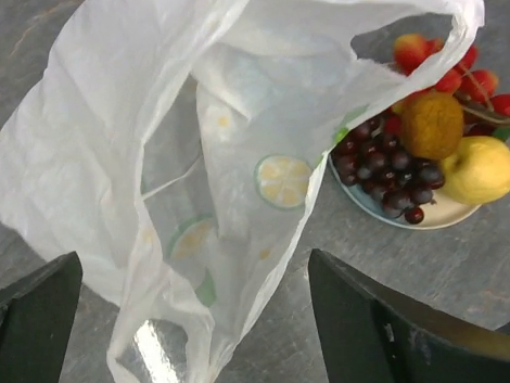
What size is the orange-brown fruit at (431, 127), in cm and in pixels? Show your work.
Real size ≈ 6.5 cm
Edge pixels: (430, 158), (434, 91)
Apparent size = √((434 − 430)² + (158 − 91)²) = 67 px
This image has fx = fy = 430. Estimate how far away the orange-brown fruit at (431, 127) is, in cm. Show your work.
Distance from the camera = focal length × real size ÷ apparent size = 430 × 6.5 ÷ 67 = 41.7 cm
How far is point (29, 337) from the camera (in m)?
0.10
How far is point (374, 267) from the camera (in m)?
0.48
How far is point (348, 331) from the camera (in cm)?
11.1
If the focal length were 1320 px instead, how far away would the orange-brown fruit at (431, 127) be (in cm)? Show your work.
Distance from the camera = focal length × real size ÷ apparent size = 1320 × 6.5 ÷ 67 = 128.1 cm
